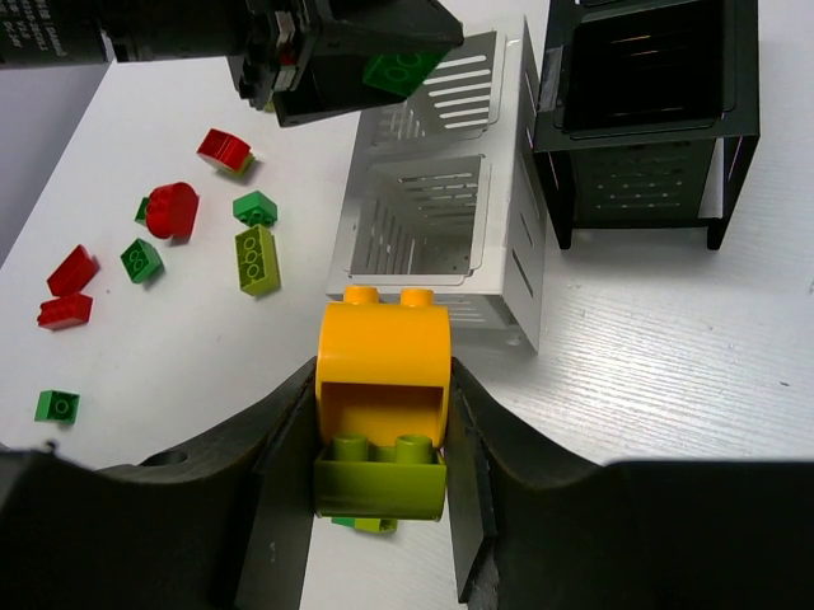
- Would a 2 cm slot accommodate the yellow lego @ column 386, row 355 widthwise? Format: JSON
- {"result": false}
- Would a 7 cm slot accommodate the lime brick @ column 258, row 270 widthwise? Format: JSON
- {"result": true}
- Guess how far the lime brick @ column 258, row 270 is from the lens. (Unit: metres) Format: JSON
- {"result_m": 0.476}
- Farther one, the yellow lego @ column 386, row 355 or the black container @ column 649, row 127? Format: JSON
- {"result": "black container"}
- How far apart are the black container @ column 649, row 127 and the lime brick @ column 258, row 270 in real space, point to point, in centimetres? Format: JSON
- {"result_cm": 35.2}
